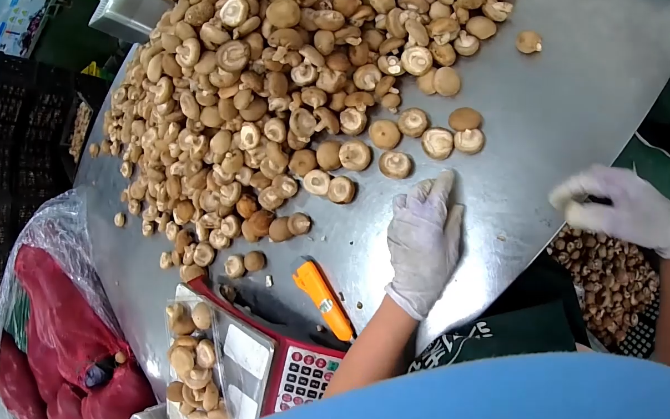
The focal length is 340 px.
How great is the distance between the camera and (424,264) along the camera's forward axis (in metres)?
0.355

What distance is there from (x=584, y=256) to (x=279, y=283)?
0.930 m

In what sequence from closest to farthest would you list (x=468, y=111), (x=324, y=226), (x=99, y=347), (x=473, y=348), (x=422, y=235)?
(x=473, y=348)
(x=422, y=235)
(x=468, y=111)
(x=324, y=226)
(x=99, y=347)

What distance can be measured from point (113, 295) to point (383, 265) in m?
0.817

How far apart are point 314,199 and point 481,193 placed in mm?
246

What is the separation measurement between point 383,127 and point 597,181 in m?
0.279

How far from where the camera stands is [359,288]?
0.480m

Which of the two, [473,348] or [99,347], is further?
[99,347]

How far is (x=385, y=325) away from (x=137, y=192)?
0.679m

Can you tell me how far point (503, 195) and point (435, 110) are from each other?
0.154 meters

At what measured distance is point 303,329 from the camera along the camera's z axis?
50.9 cm

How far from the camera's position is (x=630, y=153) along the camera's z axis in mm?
836

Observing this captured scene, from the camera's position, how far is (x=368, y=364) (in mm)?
362

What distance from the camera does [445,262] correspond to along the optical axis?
0.360 meters

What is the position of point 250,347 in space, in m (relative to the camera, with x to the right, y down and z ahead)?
(-0.117, 0.182, 0.424)

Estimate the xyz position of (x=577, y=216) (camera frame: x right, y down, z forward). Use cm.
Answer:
(23.7, -0.1, 27.5)

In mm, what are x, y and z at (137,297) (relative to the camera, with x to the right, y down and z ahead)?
(-509, 202, 744)

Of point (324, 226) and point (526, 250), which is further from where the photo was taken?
point (324, 226)

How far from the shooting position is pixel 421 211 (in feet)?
1.235

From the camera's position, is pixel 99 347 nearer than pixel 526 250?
No

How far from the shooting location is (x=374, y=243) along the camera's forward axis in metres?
0.476

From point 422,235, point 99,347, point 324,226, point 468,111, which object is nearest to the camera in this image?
point 422,235

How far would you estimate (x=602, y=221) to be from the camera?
0.253 m
